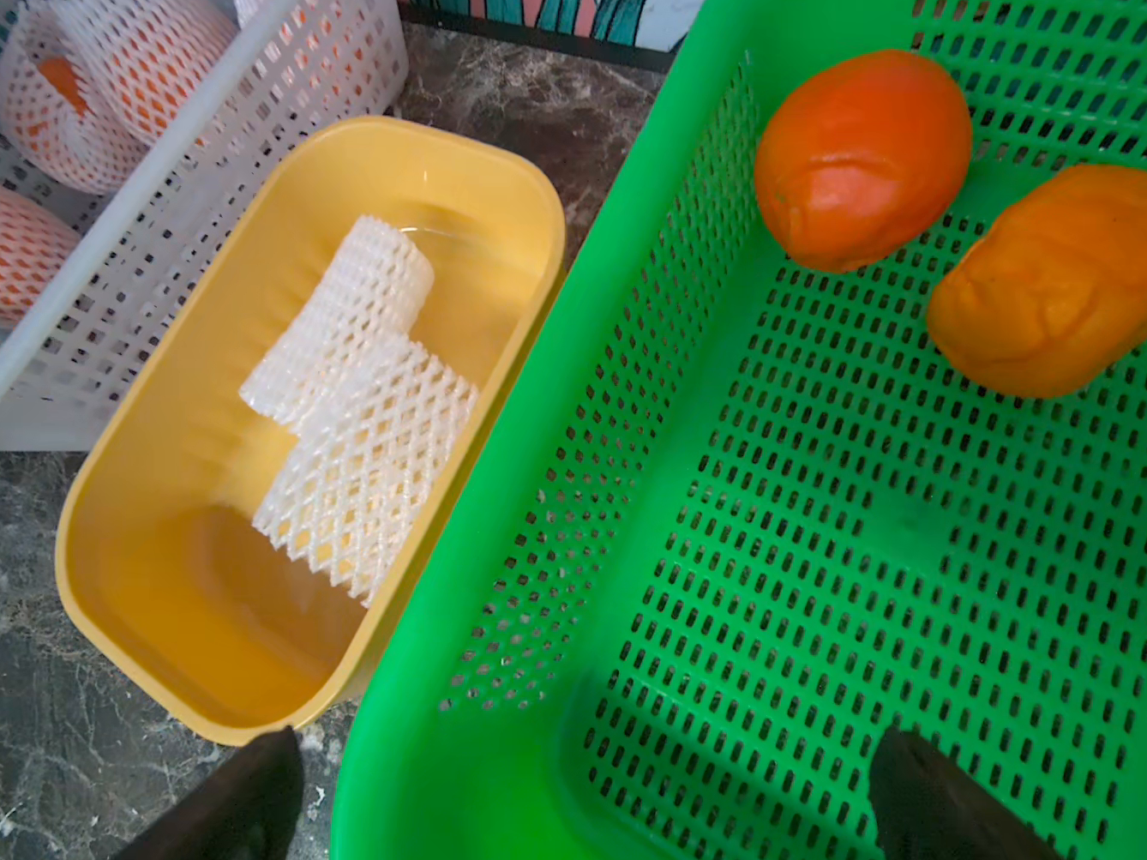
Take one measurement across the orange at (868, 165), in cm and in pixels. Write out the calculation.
Real size ≈ 6.9 cm
Edges: (812, 78), (914, 237)
Size in pixels = √((914 - 812)² + (237 - 78)²) = 189 px
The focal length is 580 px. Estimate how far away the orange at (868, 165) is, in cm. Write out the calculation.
Depth = focal length · real size / size in pixels = 580 · 6.9 / 189 = 21.2 cm
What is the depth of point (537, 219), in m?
0.26
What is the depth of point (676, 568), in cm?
24.6
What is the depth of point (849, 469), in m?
0.24
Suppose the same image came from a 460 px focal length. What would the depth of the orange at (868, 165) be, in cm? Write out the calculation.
Depth = focal length · real size / size in pixels = 460 · 6.9 / 189 = 16.8 cm
